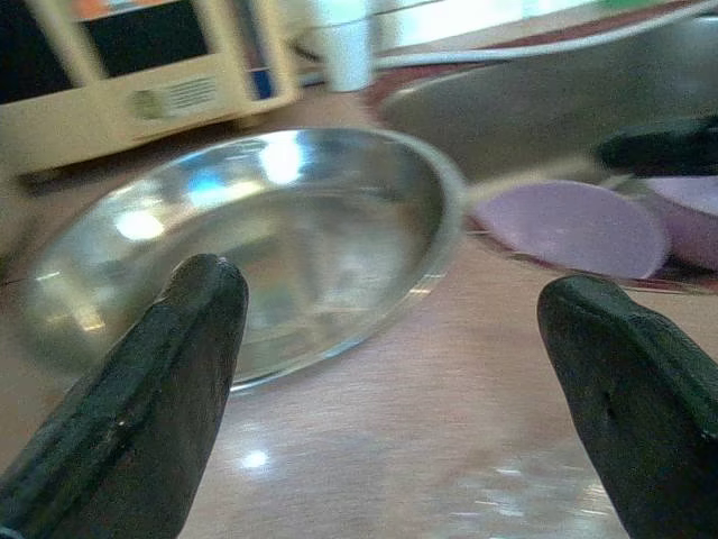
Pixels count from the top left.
lens-to-spot at [5, 40] distance (millimetres): 249
the spot at [118, 37] distance from lens (millimetres): 262
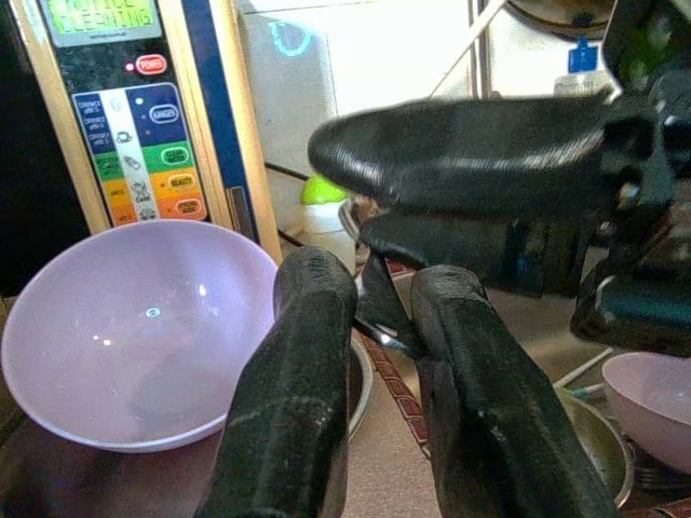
lens-to-spot at [45, 69] distance (millimetres): 277
the spot at [682, 431] distance from lens (millimetres): 309
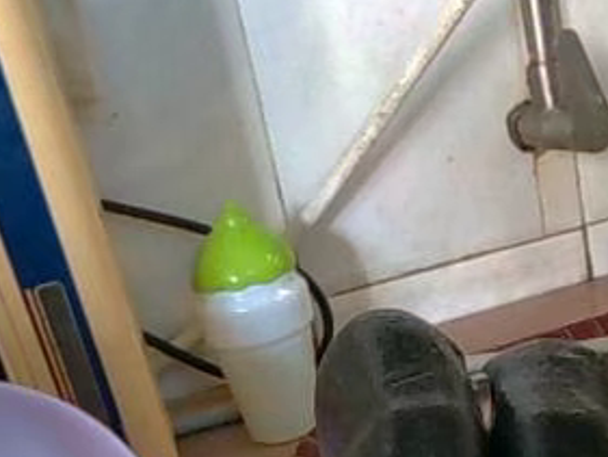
lens-to-spot at [210, 120] distance (millimetres): 493
the spot at [9, 403] distance from lens (millimetres): 274
